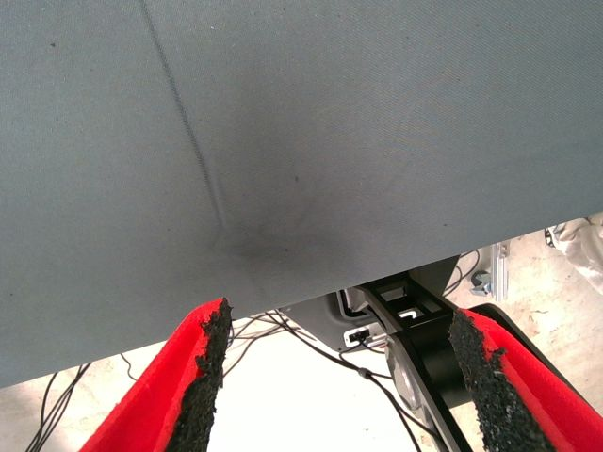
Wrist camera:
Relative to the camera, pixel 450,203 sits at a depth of 9.2 in.
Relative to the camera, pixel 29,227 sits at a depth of 7.4 in.
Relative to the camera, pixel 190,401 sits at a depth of 2.7 in.
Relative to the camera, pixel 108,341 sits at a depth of 8.8 in.
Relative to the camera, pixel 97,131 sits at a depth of 7.0 in.
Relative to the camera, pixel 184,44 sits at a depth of 6.7 in.
